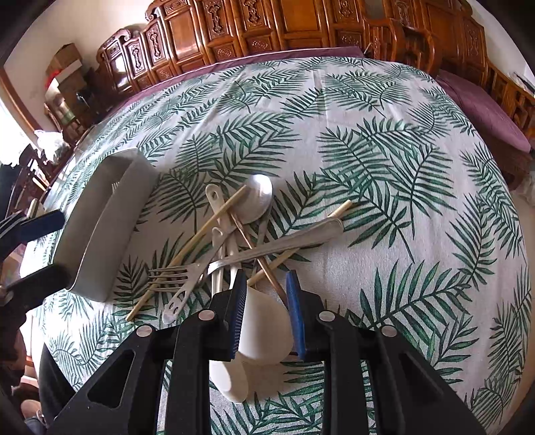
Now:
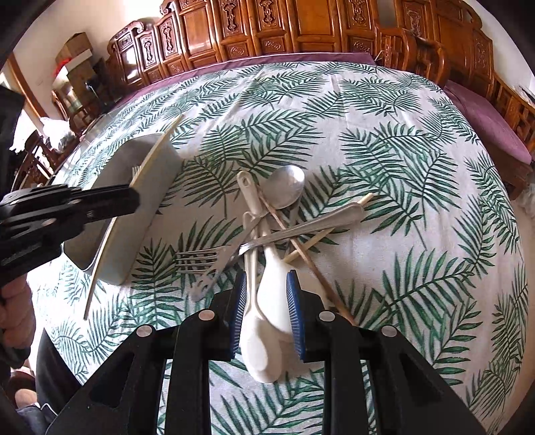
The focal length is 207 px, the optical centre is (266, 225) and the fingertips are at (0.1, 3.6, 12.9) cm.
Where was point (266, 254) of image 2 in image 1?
[232, 275]
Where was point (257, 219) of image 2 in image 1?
[225, 235]
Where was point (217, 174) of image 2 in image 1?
[190, 187]
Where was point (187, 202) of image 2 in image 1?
[161, 218]
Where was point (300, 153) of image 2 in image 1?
[273, 159]
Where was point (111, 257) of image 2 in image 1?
[95, 273]
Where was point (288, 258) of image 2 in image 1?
[254, 278]
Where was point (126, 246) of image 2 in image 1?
[108, 263]
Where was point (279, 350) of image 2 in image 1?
[243, 373]
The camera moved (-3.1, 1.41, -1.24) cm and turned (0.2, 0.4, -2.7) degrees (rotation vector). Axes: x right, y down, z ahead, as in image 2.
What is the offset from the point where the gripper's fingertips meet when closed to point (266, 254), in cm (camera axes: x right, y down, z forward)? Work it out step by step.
Same point in image 1: (232, 275)
Lens distortion: small
Without the rotation = (232, 275) rotated by (-0.2, -0.4, 2.7) degrees = (228, 274)
Disparity in x = 228 - 266 = -38 px
Pixels from centre = 228 - 266 = -38 px
Depth = (focal length * move right - pixels from centre * move ahead) / disparity = (207 * (-3.1) - (-38) * (-1.24)) / (-38) = (-641.7 - 47.12) / (-38) = -688.82 / (-38) = 18.1 cm
Right of the camera = (x - centre x) * depth / focal length = (266 - 266) * 18.1 / 207 = 0.0 cm
Down from the camera = (y - centre y) * depth / focal length = (254 - 225) * 18.1 / 207 = 2.5 cm
From the fingertips = (right, down, depth) - fingertips = (0.0, 2.5, 18.1) - (0.1, 3.6, 12.9) = (-0.1, -1.1, 5.2) cm
Is that point where the fingertips would close? no
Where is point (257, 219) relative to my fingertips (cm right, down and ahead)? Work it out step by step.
Same point in image 1: (225, 235)
Lens distortion: small
Without the rotation = (225, 235) rotated by (-0.2, -0.4, 2.7) degrees = (223, 234)
Disparity in x = 223 - 257 = -34 px
Pixels from centre = 223 - 266 = -43 px
Depth = (focal length * move right - pixels from centre * move ahead) / disparity = (207 * (-3.1) - (-43) * (-1.24)) / (-34) = (-641.7 - 53.32) / (-34) = -695.02 / (-34) = 20.4 cm
Right of the camera = (x - centre x) * depth / focal length = (257 - 266) * 20.4 / 207 = -0.9 cm
Down from the camera = (y - centre y) * depth / focal length = (219 - 225) * 20.4 / 207 = -0.6 cm
From the fingertips = (right, down, depth) - fingertips = (-0.9, -0.6, 20.4) - (0.1, 3.6, 12.9) = (-1.0, -4.2, 7.5) cm
Is that point where the fingertips would close? no
